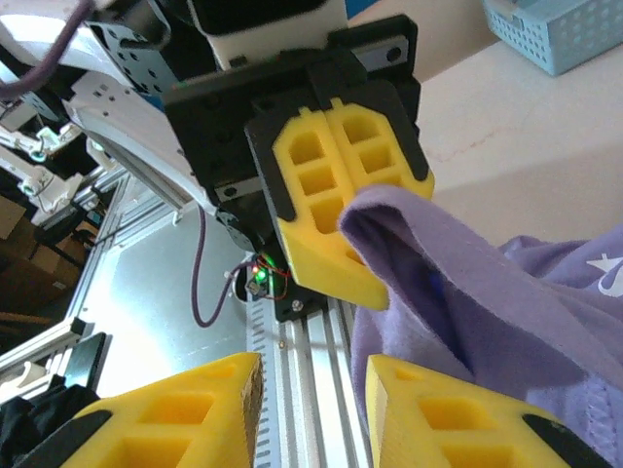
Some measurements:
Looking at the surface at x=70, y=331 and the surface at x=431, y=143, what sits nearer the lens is the surface at x=431, y=143.
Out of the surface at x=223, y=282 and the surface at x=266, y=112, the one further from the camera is the surface at x=223, y=282.
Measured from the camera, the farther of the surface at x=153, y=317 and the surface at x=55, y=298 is the surface at x=55, y=298.
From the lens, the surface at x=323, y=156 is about 12 cm away.
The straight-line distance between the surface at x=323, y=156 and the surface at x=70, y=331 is 75 cm.
